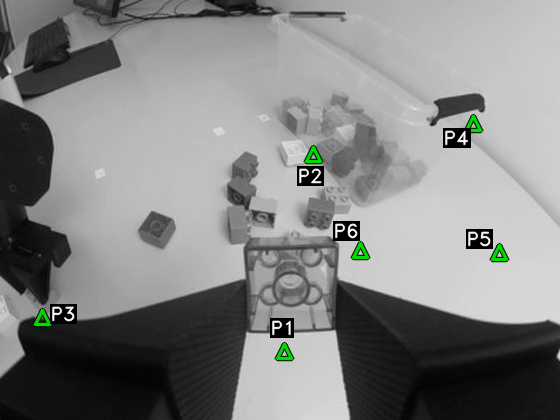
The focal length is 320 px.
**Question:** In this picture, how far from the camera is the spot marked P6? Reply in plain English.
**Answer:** The camera is 0.369 m from the spot marked P6.

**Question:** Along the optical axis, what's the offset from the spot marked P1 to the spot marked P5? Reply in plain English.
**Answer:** Something like 0.099 m.

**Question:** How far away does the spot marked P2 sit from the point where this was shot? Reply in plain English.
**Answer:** 0.465 m from the camera.

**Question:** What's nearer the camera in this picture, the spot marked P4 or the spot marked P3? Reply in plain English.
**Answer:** The spot marked P3 is closer.

